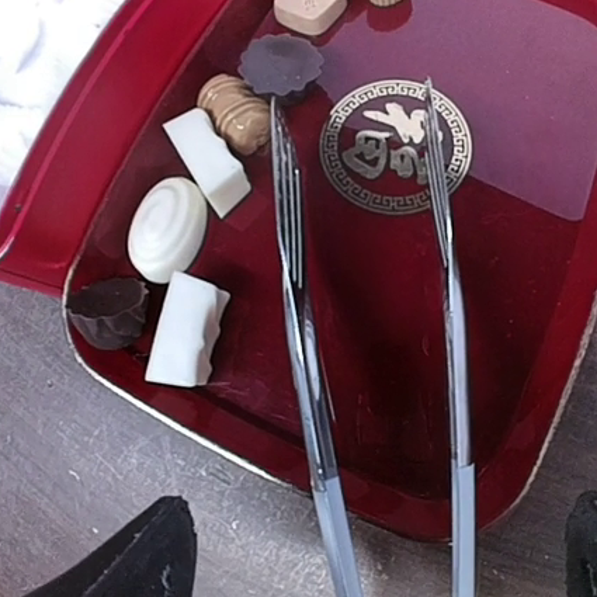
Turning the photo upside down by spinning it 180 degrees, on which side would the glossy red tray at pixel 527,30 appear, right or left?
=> left
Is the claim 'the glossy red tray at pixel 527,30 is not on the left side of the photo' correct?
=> yes
